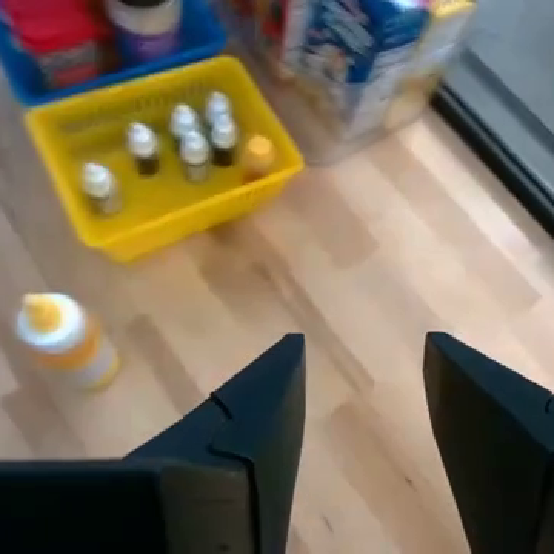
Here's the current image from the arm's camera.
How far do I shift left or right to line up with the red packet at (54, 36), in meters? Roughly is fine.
left by 0.19 meters
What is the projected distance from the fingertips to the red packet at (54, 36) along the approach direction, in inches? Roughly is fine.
approximately 10 inches
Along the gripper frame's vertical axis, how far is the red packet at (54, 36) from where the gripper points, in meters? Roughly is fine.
up by 0.09 meters
